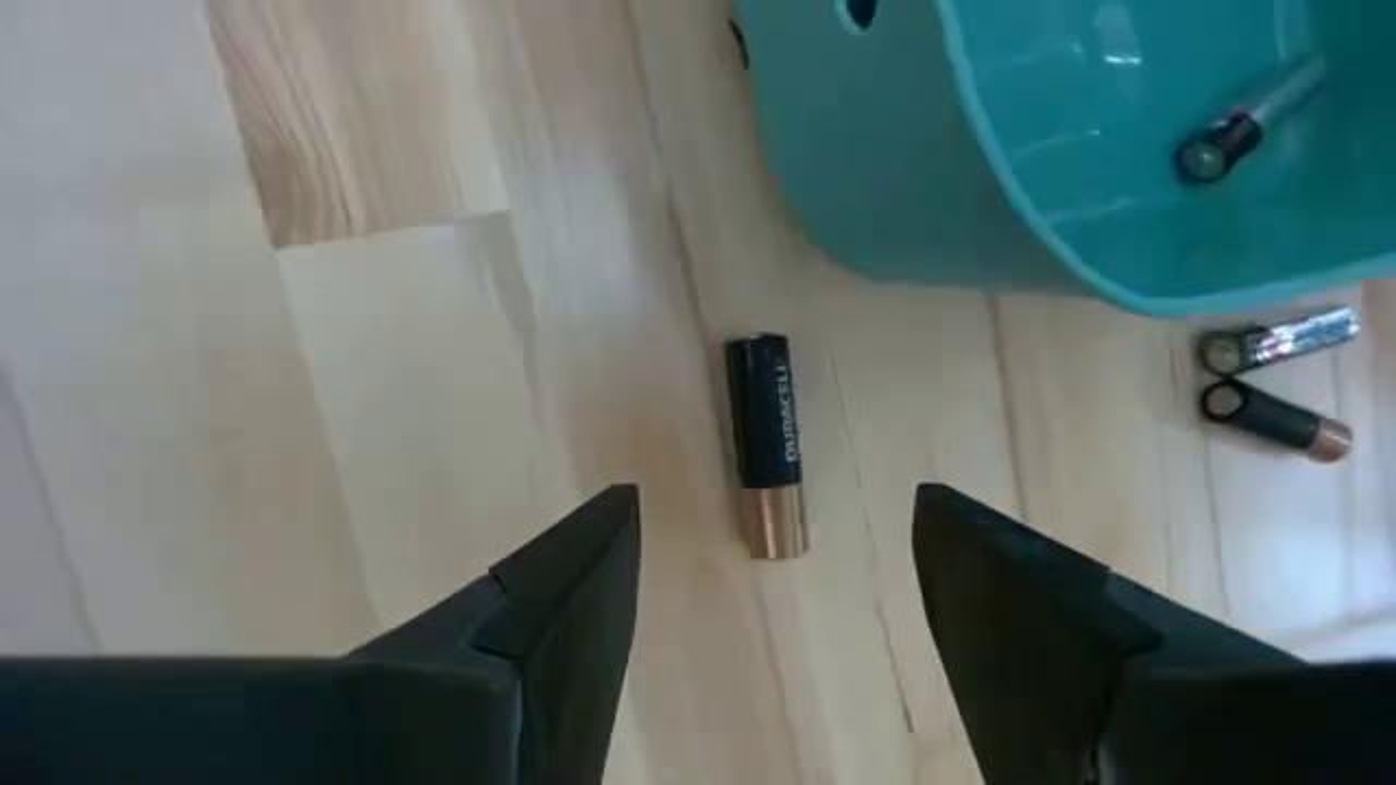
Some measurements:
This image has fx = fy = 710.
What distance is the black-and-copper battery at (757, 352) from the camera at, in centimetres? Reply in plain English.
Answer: It's 15 cm away.
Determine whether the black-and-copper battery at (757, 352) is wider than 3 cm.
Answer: No.
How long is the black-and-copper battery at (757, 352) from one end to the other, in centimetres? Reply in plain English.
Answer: Around 5 cm long.
